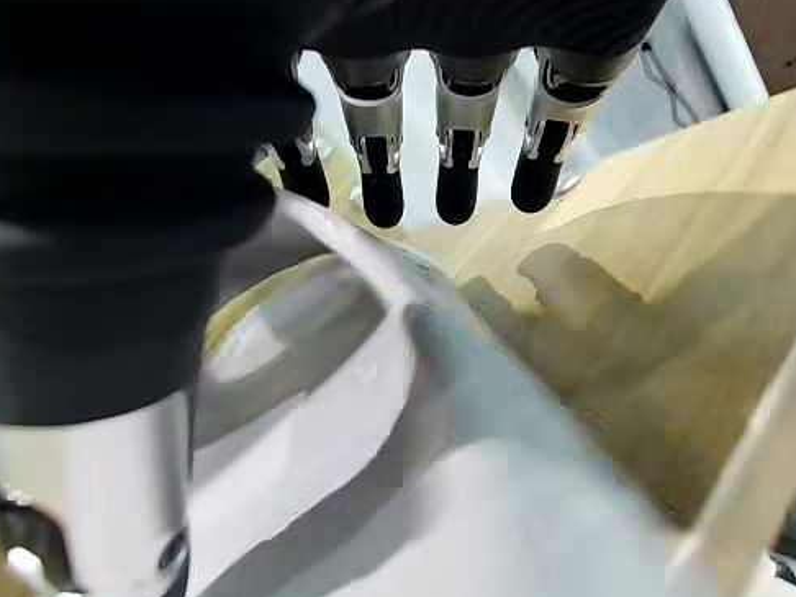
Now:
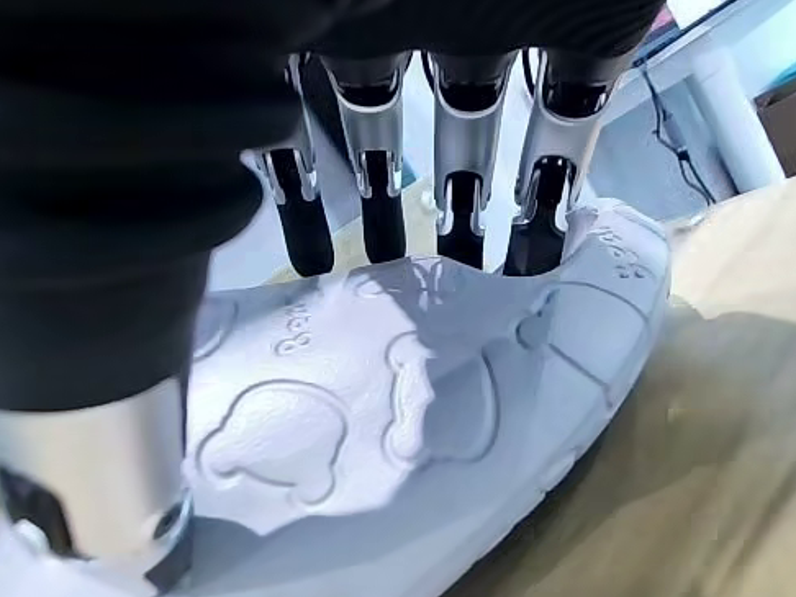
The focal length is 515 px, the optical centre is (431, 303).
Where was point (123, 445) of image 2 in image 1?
on the gripper
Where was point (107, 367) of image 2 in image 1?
on the gripper
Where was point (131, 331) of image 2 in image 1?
on the gripper
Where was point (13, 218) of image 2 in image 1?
on the gripper
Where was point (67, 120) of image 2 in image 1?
on the gripper
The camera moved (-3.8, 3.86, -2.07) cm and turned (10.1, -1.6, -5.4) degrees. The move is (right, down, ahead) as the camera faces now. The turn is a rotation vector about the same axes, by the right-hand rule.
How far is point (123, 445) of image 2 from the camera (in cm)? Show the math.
Same point in image 1: it moves with the camera, so can't triangulate
Depth ≈ 6.2 cm
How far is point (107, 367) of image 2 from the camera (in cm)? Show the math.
Same point in image 1: it moves with the camera, so can't triangulate
Depth ≈ 5.7 cm
